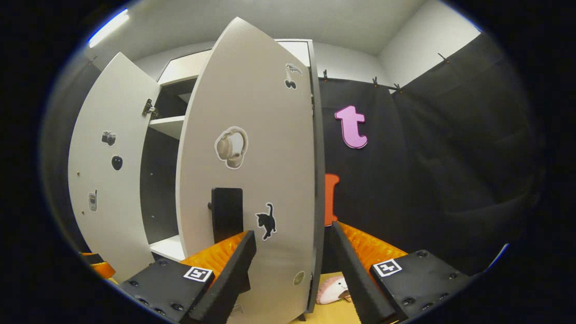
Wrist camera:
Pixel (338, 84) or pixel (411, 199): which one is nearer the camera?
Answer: The nearer one is pixel (411, 199).
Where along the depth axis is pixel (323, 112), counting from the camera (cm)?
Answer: Close to 92.4 cm.
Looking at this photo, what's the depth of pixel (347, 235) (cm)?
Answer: Roughly 11.5 cm.
